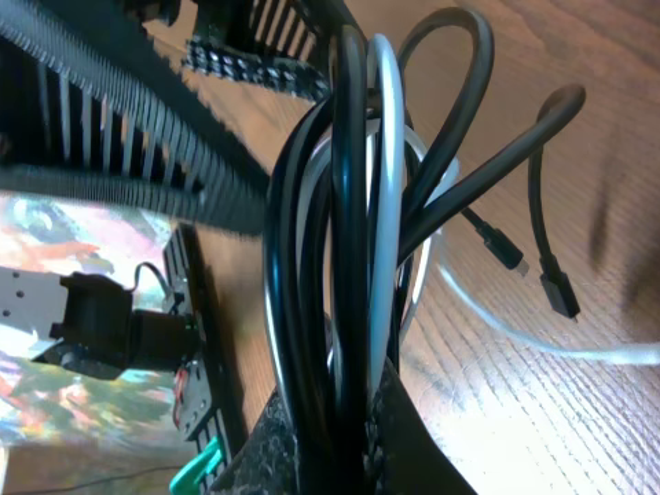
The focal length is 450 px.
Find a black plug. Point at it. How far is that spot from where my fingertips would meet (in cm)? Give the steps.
Where the fingertips would meet: pixel (325, 409), depth ≈ 9.5 cm
Black plug: pixel (554, 279), depth ≈ 22.7 cm
Ahead = object depth − fingertip depth = 22.7 − 9.5 = 13.2 cm
Right of the fingertips ≈ 11.7 cm
Down from the fingertips ≈ -1.7 cm
Distance = √(ahead² + right² + down²) = √(13.2² + 11.7² + (-1.7)²) = 17.7 cm
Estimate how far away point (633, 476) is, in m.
0.18
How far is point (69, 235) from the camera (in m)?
1.00
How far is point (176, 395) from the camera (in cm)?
46.9
